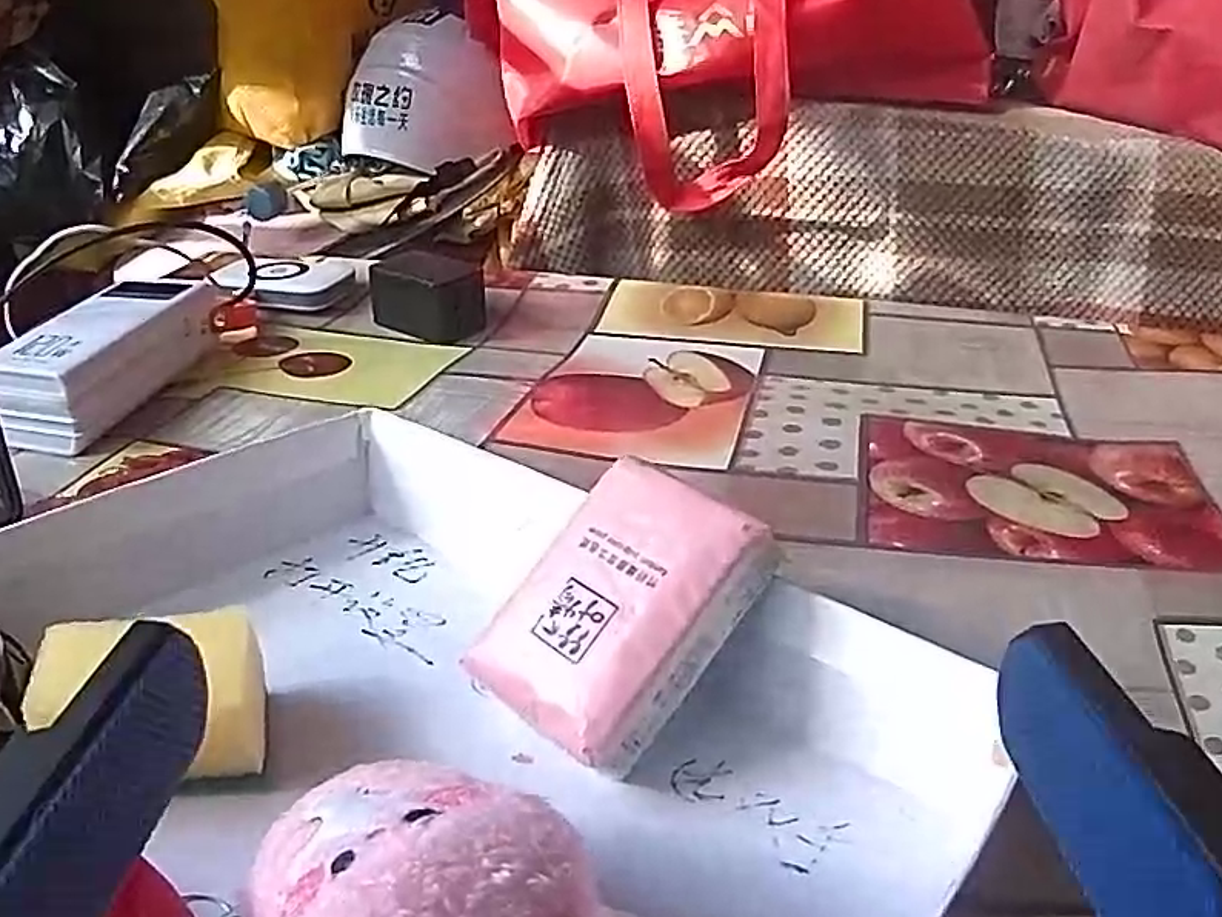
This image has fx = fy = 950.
Pretend the robot grabs the pink plush ball seen at column 411, row 897 and brings it to the pink tissue pack seen at column 608, row 633. Does the gripper carry it left or right in the frame? Format: JSON
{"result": "right"}
Horizontally in the image, is the pink plush ball seen at column 411, row 897 on the left or the right of the plaid cover seen at column 984, row 210? Format: JSON
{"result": "left"}
In the photo, compared with the pink tissue pack seen at column 608, row 633, is the pink plush ball seen at column 411, row 897 down or up? Format: JSON
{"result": "down"}
To end up at the pink plush ball seen at column 411, row 897, does the pink tissue pack seen at column 608, row 633 have to move farther from the camera or closer to it? Format: JSON
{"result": "closer"}
